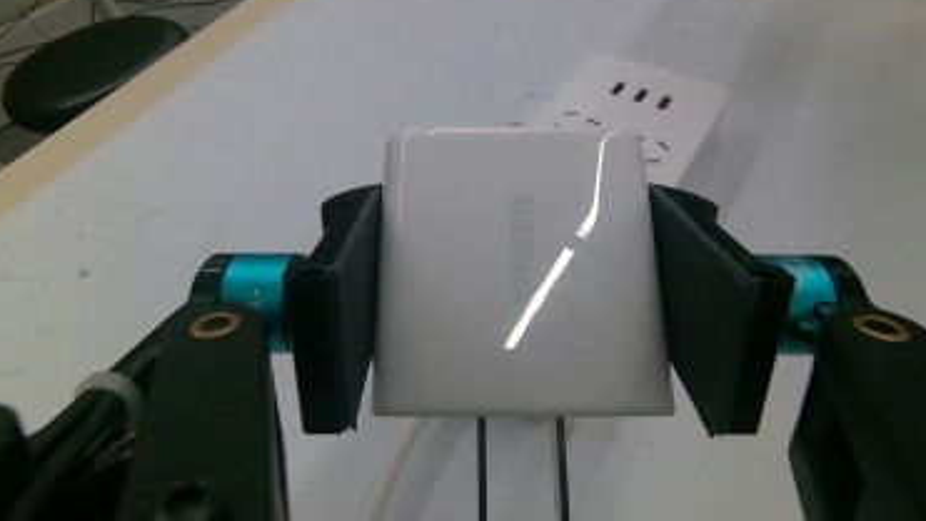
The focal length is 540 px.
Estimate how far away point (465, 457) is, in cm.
21.8
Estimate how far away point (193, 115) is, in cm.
39.0
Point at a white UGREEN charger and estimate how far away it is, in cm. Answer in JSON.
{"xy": [520, 320], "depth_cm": 9.0}
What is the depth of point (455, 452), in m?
0.22
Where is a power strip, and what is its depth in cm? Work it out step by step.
Position in the image: (625, 95)
Opposite edges: (570, 81), (701, 142)
Span in the image = sqrt((701 - 570)**2 + (142 - 81)**2) = 145 px
Actual span ~ 8.4 cm
Distance = focal length * actual span / span in the image = 540 * 8.4 / 145 = 31.3 cm
